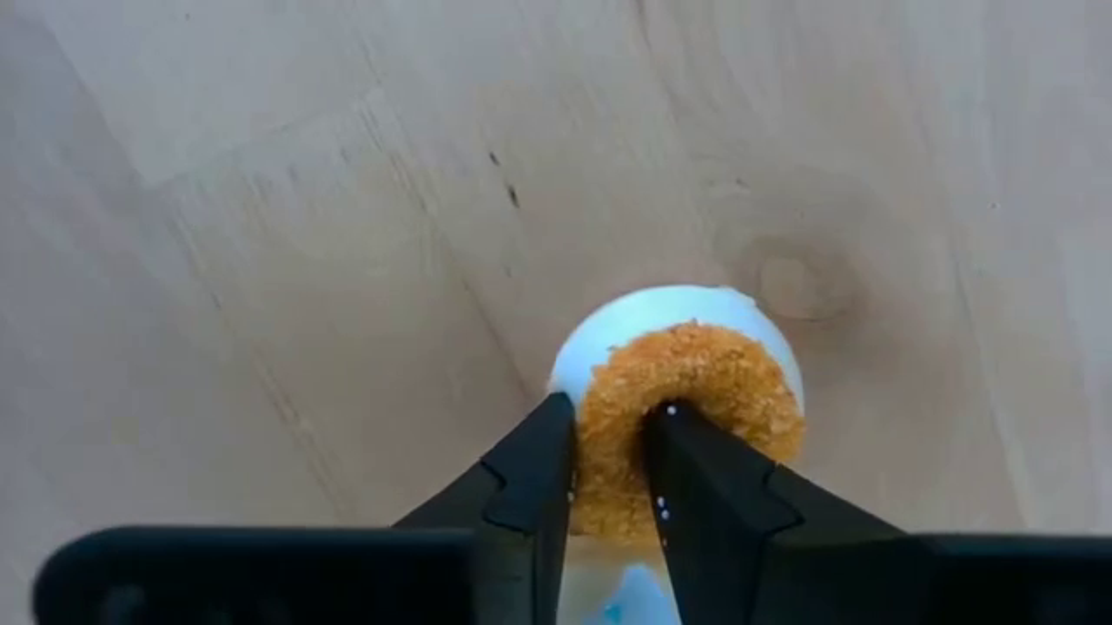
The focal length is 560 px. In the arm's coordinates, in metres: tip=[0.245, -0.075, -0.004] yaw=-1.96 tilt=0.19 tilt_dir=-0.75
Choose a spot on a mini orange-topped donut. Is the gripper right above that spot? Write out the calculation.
Mini orange-topped donut: pixel (697, 391)
Where the gripper would land: (613, 417)
Error right in the image ≈ 0.011 m
Error up in the image ≈ 0.011 m
Image right, in the arm's axes = (cos(yaw), sin(yaw)) = (cos(-1.96), sin(-1.96)) = (-0.379, -0.925)
Image up, in the arm's axes = (-sin(yaw), cos(yaw)) = (0.925, -0.379)
Move = error right × image right + error up × image up = 0.011 × (-0.379, -0.925) + 0.011 × (0.925, -0.379) = (0.006, -0.014) m
Goal = tip + move = (0.245, -0.075) + (0.006, -0.014) = (0.251, -0.089) m
Distance to move = √(0.006² + (-0.014)²) = 0.015 m
Lined up (within 0.02 m)? 0.015 < 0.02, so yes
